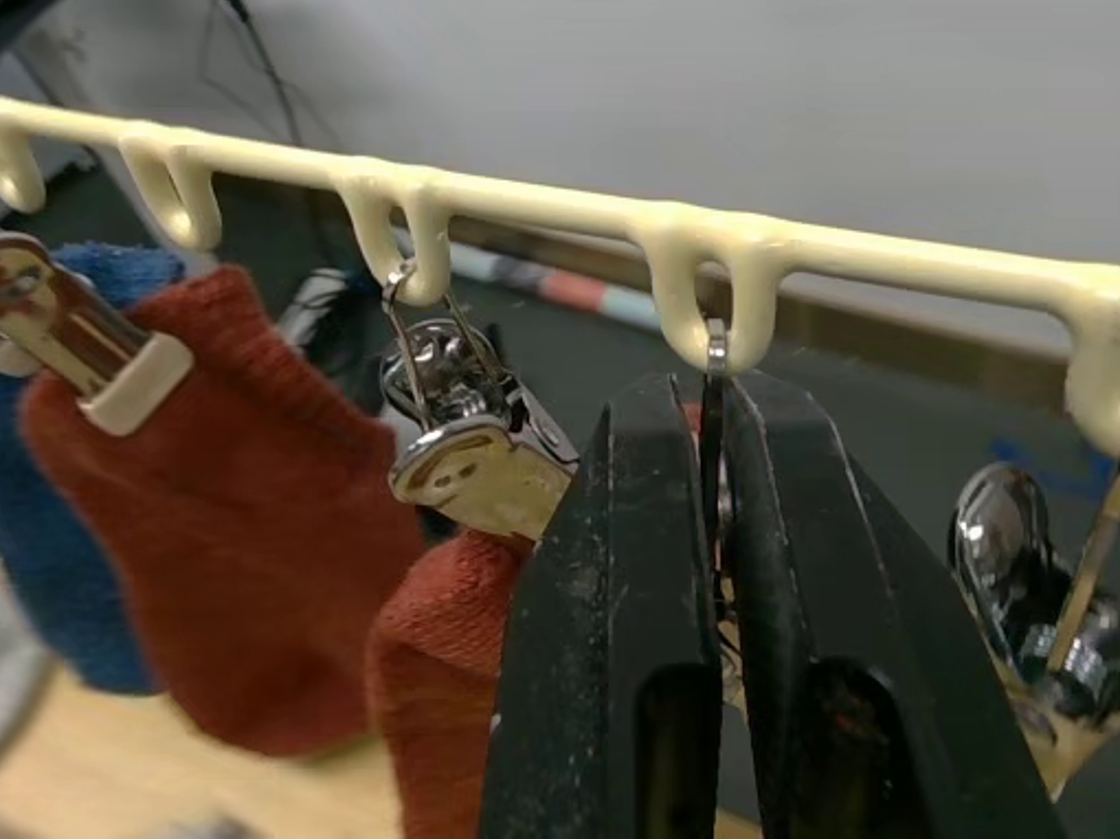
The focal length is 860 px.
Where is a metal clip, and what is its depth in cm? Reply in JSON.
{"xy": [490, 464], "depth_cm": 12.1}
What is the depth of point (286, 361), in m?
0.180
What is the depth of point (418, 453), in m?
0.118
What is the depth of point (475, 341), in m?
0.123
